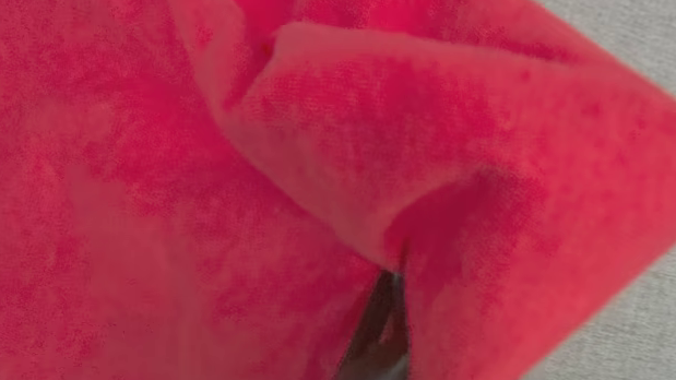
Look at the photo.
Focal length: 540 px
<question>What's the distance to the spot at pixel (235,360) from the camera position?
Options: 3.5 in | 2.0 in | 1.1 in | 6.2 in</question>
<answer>6.2 in</answer>
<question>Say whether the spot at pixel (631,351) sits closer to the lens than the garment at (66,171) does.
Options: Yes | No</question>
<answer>No</answer>
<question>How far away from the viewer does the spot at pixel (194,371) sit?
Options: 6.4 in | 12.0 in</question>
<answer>6.4 in</answer>
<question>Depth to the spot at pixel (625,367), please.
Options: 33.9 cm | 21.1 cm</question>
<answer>21.1 cm</answer>
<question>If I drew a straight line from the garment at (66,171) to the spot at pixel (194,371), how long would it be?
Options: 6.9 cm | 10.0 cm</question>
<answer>6.9 cm</answer>
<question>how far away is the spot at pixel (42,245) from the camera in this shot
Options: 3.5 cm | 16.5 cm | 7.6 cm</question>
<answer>16.5 cm</answer>
